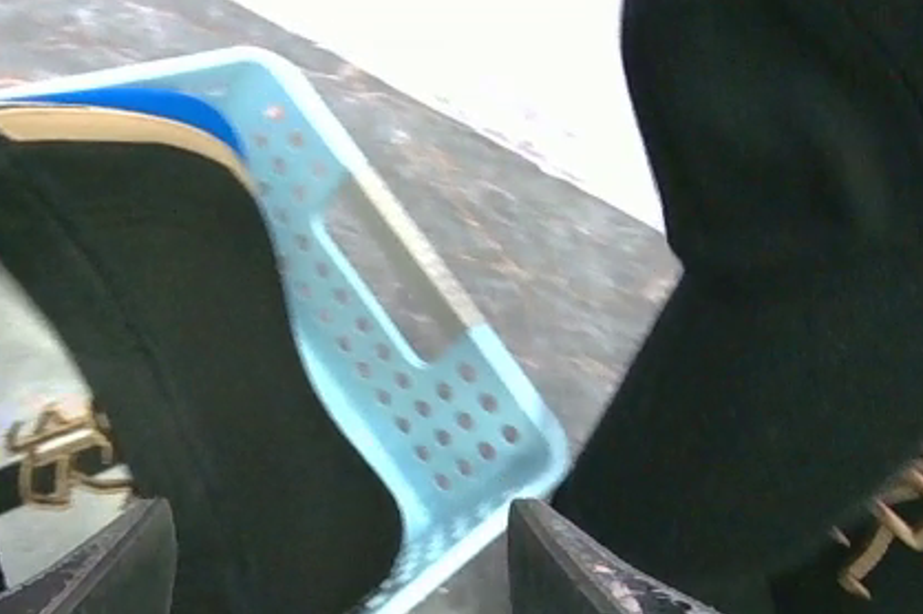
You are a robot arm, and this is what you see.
how far do the fingers have to go forward to get to the black hat at (x=835, y=40)
Around 3.4 inches to go.
So if I just push forward from here, do I pass within 2 inches of the black hat at (x=835, y=40)? Return a boolean.
False
